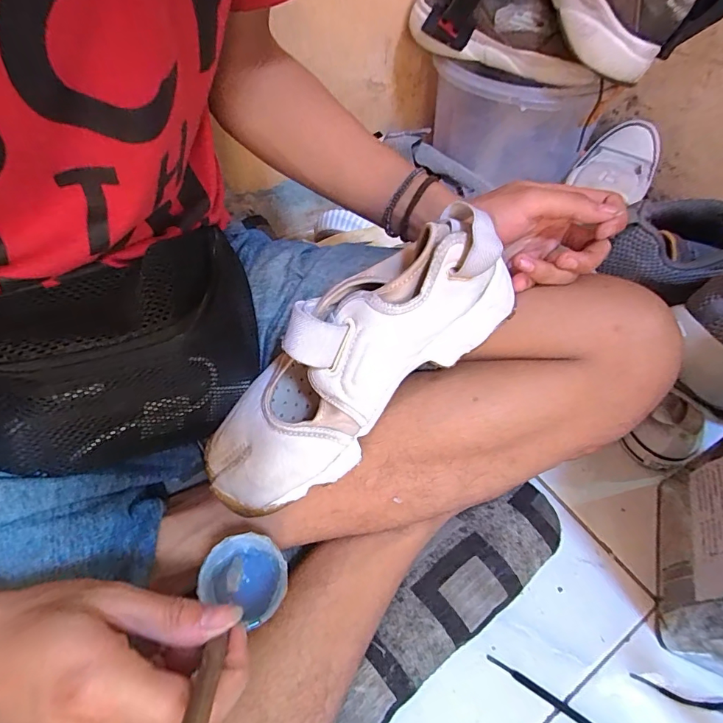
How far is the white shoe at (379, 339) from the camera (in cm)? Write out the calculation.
Edges: (214, 491), (492, 223)
True size across the view ≈ 26.2 cm
Size in the image = √((492 − 214)² + (491 − 223)²) = 386 px
Focal length ≈ 440 px
Depth = focal length × true size ÷ size in the image = 440 × 26.2 ÷ 386 = 29.9 cm
